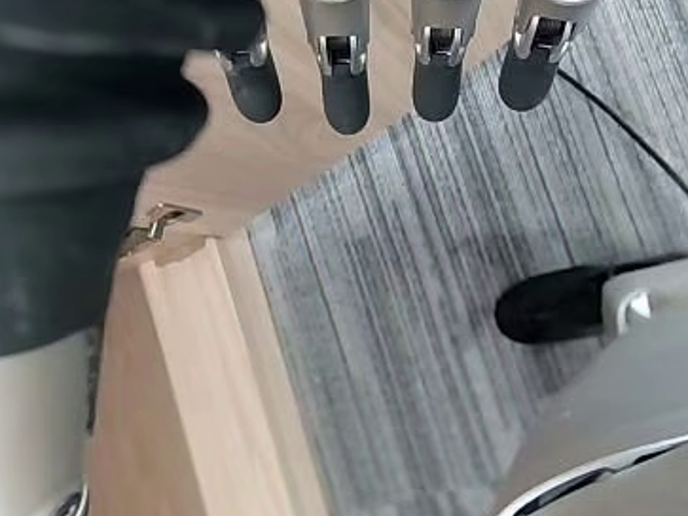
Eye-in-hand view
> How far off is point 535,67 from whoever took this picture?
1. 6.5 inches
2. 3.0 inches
1
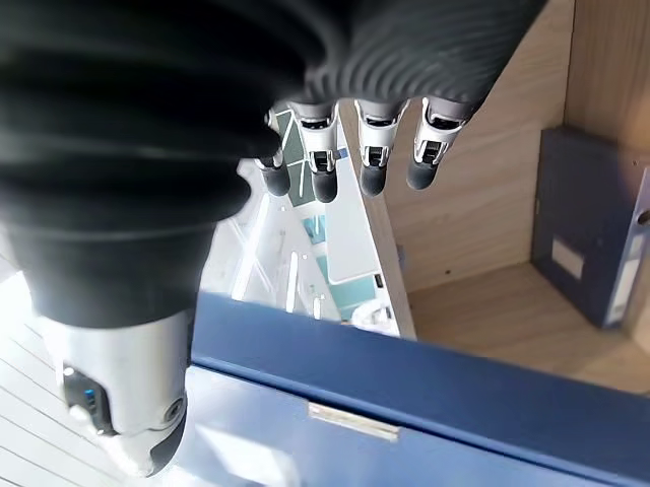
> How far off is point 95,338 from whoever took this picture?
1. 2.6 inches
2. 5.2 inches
1
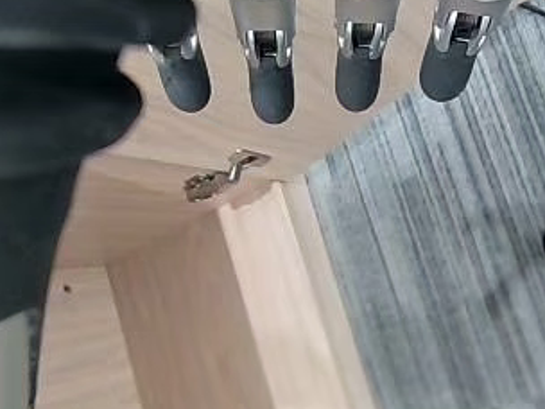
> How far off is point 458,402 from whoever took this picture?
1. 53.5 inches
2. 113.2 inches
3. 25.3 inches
3
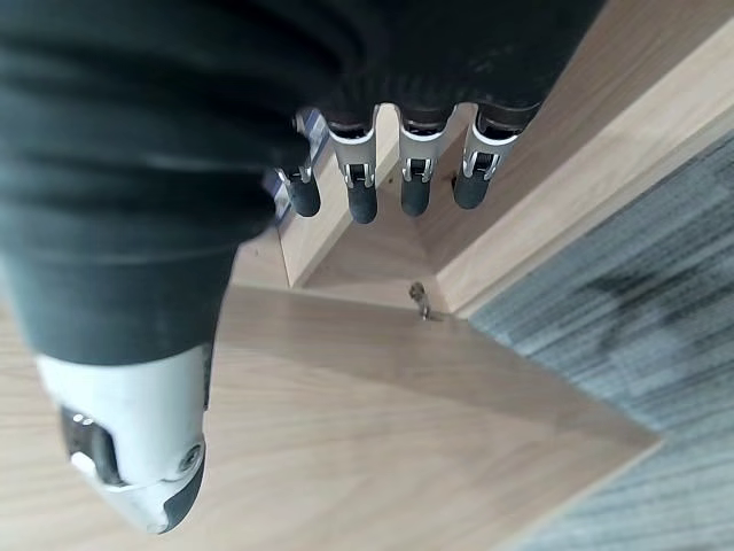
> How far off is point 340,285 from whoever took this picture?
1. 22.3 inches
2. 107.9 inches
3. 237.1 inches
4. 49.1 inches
1
